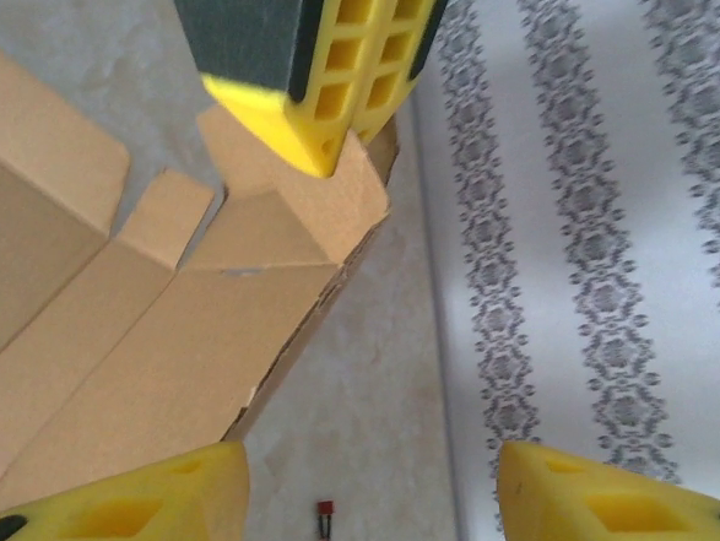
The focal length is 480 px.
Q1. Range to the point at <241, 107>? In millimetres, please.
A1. Around 122 mm.

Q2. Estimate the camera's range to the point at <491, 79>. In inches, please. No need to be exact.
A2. The depth is 26 in.

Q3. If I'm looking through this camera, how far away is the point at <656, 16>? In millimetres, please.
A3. Close to 533 mm.

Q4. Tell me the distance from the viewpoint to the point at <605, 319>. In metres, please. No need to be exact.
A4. Approximately 0.52 m.

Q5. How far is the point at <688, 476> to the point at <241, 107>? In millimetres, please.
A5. Roughly 520 mm.

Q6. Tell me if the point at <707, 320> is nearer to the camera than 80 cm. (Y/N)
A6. Y

